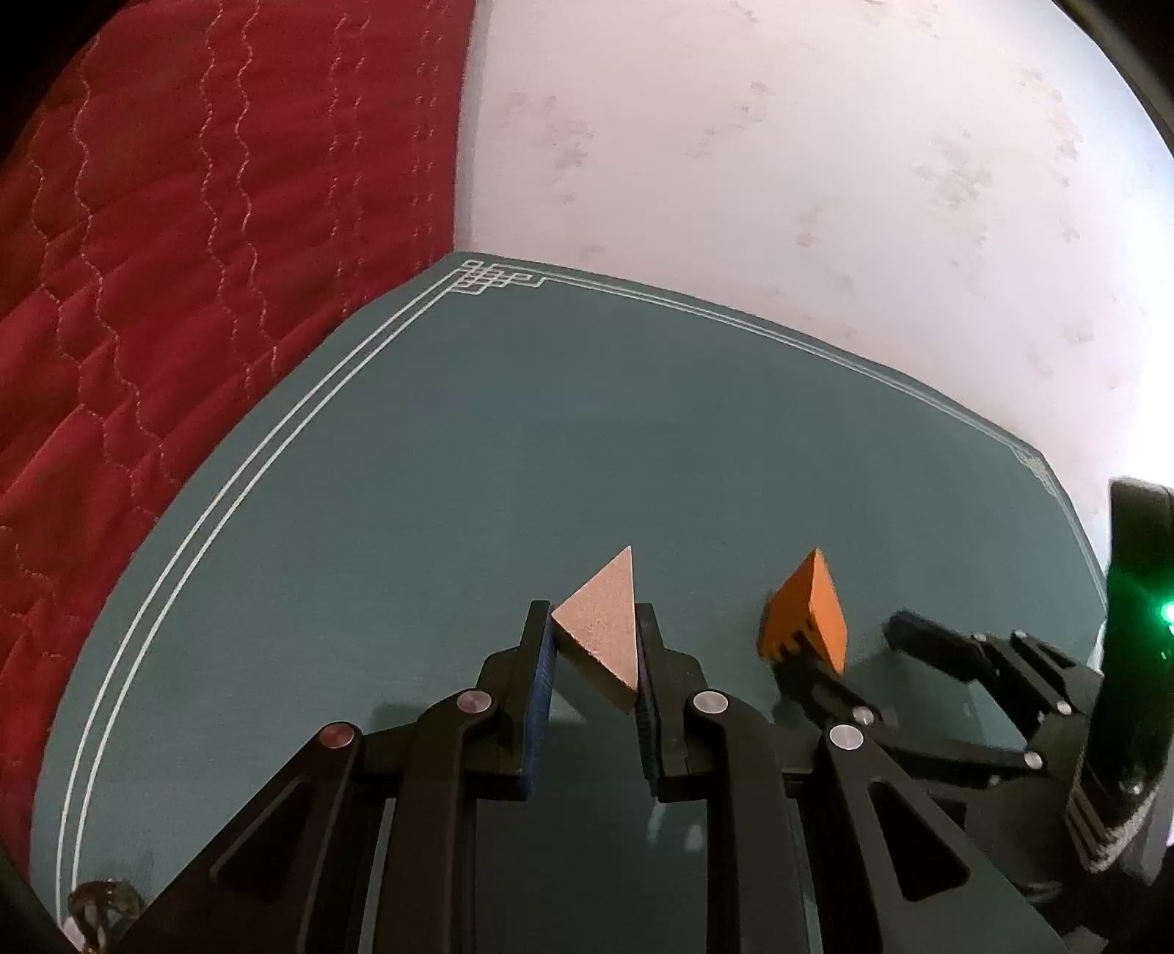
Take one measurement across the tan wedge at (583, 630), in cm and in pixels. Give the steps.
Physical size ≈ 1.9 cm
Edges: (555, 632), (634, 629)
Size in the image = √((634 − 555)² + (632 − 629)²) = 79 px
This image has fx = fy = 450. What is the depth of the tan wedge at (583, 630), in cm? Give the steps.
Distance from the camera = focal length × physical size / size in the image = 450 × 1.9 / 79 = 10.8 cm
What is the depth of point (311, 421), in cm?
21.9
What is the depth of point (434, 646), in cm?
15.2
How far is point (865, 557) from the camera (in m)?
0.209
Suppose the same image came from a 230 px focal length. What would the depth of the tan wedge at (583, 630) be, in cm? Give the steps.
Distance from the camera = focal length × physical size / size in the image = 230 × 1.9 / 79 = 5.5 cm
